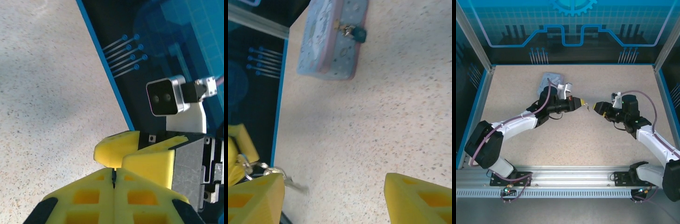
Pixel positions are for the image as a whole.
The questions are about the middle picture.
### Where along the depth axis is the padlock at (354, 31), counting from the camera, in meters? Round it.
0.34 m

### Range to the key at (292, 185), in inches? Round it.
21 in

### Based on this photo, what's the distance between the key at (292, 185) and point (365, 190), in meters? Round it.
0.30 m

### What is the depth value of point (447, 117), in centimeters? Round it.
22 cm

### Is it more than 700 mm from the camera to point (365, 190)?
No

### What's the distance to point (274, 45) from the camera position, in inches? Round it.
32 in

